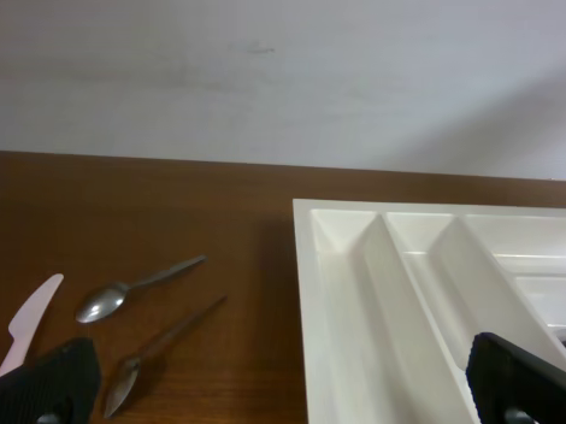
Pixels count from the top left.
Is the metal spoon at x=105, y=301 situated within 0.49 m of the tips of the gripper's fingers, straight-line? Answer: Yes.
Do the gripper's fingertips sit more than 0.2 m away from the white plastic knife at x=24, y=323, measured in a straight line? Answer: Yes.
